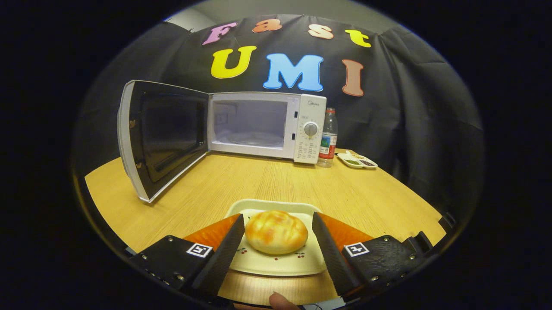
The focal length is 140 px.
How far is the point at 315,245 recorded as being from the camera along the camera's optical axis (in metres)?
0.152

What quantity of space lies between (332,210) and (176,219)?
28.4 cm

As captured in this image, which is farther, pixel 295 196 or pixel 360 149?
pixel 360 149

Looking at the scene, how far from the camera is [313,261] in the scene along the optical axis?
125 mm

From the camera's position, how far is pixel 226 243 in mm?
83

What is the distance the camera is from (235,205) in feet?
0.677

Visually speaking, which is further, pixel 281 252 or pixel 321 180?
pixel 321 180

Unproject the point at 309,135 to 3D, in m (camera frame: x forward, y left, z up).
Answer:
(0.404, -0.088, 0.085)

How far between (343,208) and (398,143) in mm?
750

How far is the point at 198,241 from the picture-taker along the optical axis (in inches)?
3.02

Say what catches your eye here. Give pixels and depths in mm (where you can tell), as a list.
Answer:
- plate (276, 262): 123 mm
- door (161, 138)
- table (258, 184): 314 mm
- bun (276, 231): 128 mm

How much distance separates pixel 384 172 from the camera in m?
0.462

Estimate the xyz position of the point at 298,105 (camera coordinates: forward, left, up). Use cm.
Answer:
(39.2, -5.7, 19.1)

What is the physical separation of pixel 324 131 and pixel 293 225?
14.42 inches

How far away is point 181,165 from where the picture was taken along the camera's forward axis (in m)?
0.298

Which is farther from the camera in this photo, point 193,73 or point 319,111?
point 193,73

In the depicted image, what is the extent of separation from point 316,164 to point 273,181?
20.6cm

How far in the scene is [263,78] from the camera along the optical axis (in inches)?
26.93
